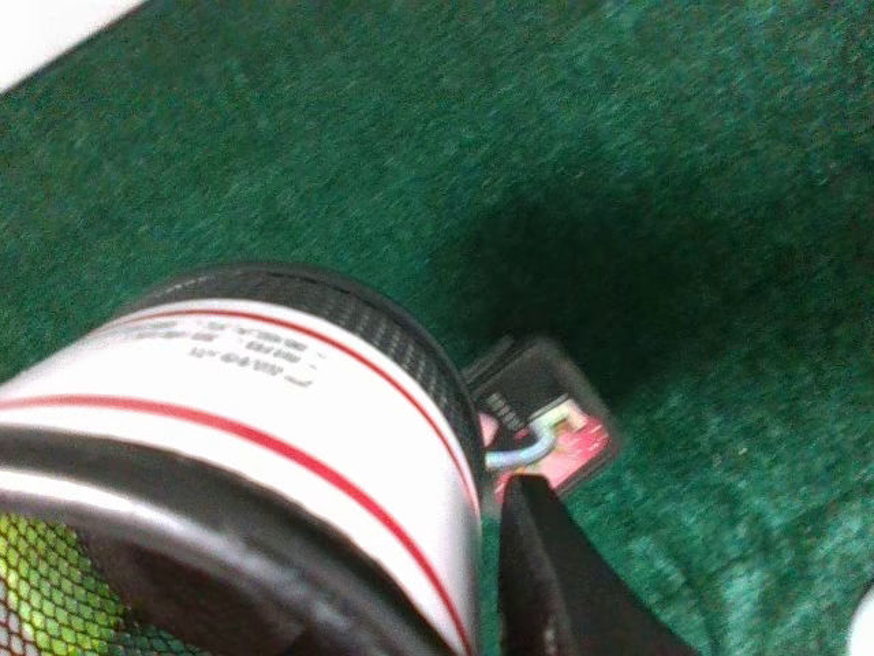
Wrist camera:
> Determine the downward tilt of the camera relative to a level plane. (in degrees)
Approx. 86°
